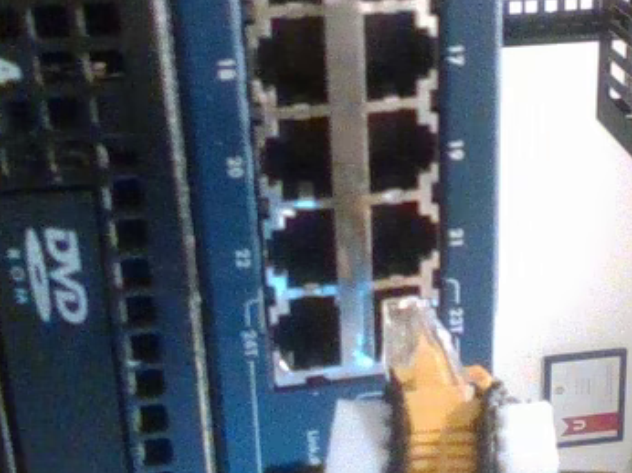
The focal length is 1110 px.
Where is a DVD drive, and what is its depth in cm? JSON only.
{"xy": [48, 357], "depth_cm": 14.6}
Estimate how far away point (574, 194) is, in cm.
389.4
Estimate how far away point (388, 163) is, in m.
0.16
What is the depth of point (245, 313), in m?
0.16
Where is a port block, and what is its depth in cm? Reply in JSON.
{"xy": [335, 81], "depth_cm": 15.1}
